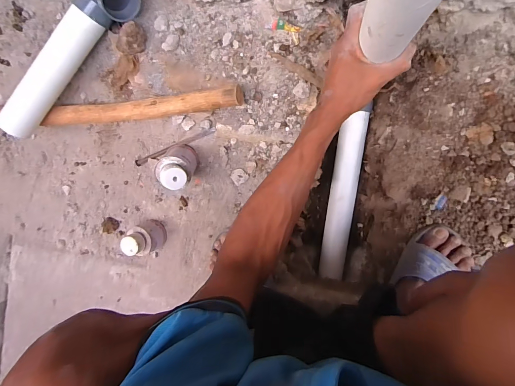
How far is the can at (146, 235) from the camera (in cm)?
63.1
